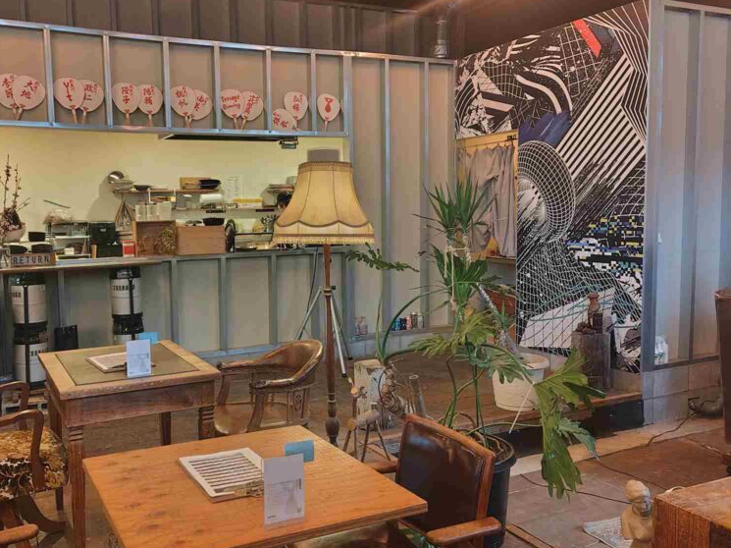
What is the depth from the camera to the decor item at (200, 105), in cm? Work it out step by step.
Edges: (200, 90), (198, 120)
Actual span parallel to the image plane ≈ 26.1 cm
Span in pixels = √((200 − 198)² + (120 − 90)²) = 30 px
Focal length ≈ 670 px
Distance = focal length × actual span / span in pixels = 670 × 26.1 / 30 = 582.9 cm
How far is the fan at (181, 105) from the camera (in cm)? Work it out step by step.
Edges: (185, 85), (185, 125)
Actual span parallel to the image plane ≈ 33.5 cm
Span in pixels = 125 − 85 = 40 px
Distance = focal length × actual span / span in pixels = 670 × 33.5 / 40 = 561.1 cm
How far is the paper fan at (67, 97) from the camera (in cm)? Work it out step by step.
Edges: (73, 78), (74, 120)
Actual span parallel to the image plane ≈ 32.8 cm
Span in pixels = √((74 − 73)² + (120 − 78)²) = 42 px
Distance = focal length × actual span / span in pixels = 670 × 32.8 / 42 = 523.2 cm
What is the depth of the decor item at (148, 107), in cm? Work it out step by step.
Edges: (150, 83), (150, 126)
Actual span parallel to the image plane ≈ 34.1 cm
Span in pixels = 126 − 83 = 43 px
Distance = focal length × actual span / span in pixels = 670 × 34.1 / 43 = 531.3 cm
